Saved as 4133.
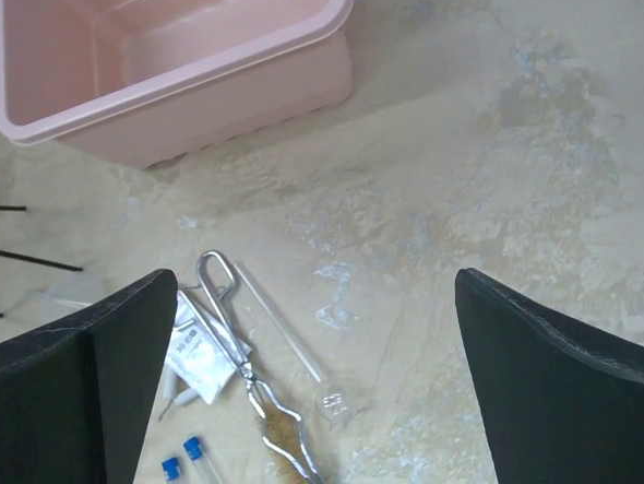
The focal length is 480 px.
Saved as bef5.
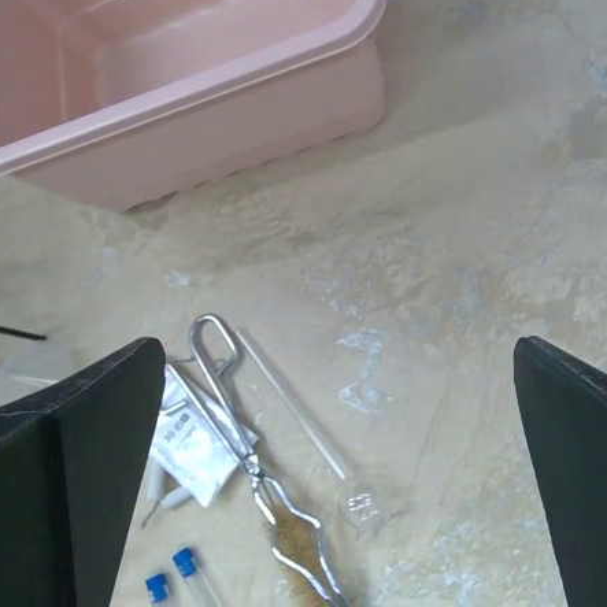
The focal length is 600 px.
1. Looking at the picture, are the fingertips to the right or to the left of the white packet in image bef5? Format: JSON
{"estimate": "right"}
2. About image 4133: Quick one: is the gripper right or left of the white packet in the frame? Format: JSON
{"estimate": "right"}
